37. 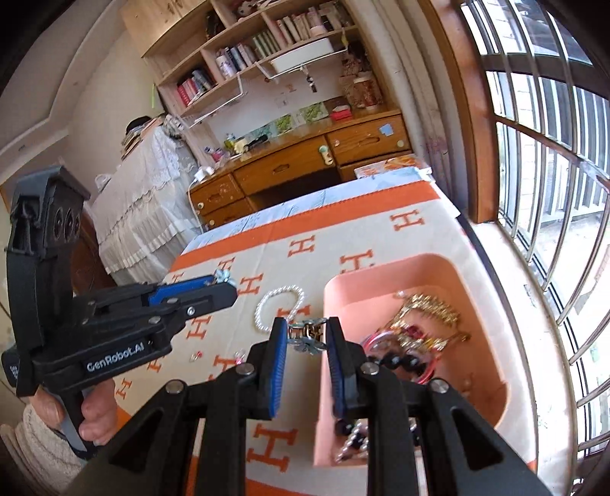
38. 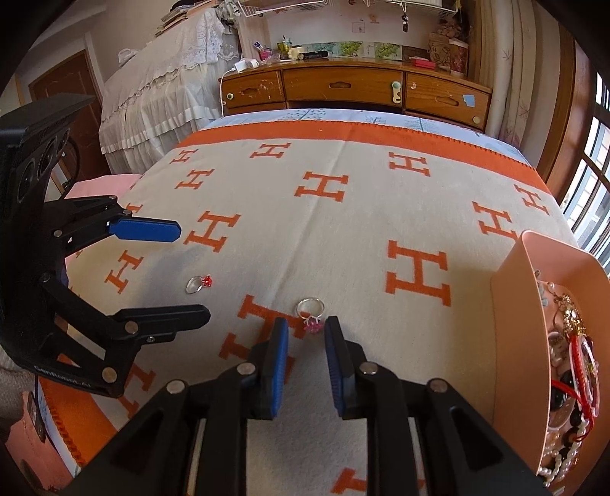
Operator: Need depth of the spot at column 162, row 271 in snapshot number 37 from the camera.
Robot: The depth is 149.5 cm.
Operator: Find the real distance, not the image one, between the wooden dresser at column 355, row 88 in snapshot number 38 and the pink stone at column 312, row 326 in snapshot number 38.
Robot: Around 92.2 cm, point to point.
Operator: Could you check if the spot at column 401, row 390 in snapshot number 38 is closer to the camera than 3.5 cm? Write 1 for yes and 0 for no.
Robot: 0
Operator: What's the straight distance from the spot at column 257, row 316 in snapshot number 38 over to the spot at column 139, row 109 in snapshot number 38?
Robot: It comes to 165.0 cm.
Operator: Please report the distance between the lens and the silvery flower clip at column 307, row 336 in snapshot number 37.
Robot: Estimated at 12.4 cm.
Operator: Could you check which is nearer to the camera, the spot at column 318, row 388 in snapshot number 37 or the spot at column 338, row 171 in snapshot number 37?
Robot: Going with the spot at column 318, row 388 in snapshot number 37.
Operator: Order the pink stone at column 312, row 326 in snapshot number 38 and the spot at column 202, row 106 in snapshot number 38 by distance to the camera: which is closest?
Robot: The pink stone at column 312, row 326 in snapshot number 38.
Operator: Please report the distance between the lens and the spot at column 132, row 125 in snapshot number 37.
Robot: Close to 112.5 cm.
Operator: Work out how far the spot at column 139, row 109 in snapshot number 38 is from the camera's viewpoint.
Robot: I'd estimate 94.6 cm.
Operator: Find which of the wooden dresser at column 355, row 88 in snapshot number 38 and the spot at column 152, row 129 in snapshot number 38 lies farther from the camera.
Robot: the spot at column 152, row 129 in snapshot number 38
